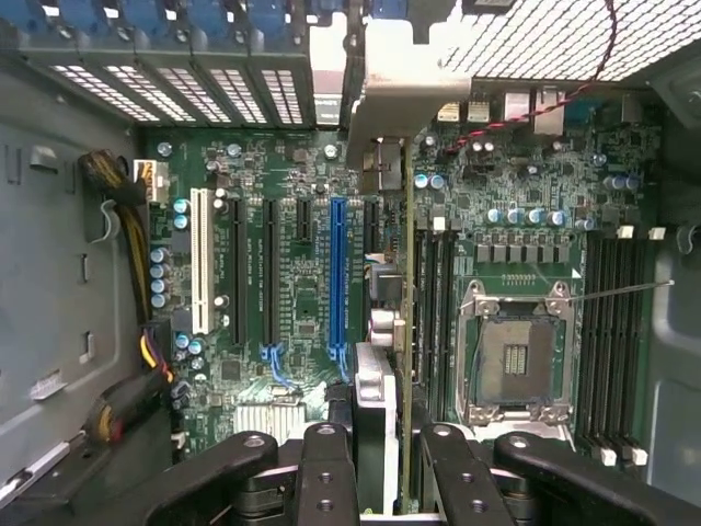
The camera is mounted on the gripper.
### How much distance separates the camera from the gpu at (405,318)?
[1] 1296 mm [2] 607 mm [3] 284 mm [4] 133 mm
4

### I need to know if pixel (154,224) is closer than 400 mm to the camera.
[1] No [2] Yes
2

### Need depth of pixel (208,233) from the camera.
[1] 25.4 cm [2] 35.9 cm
1

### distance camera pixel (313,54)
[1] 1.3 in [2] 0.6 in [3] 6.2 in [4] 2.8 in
3

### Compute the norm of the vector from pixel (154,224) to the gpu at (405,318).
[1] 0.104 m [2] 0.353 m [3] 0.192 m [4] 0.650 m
3

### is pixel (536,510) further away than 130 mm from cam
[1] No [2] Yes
1

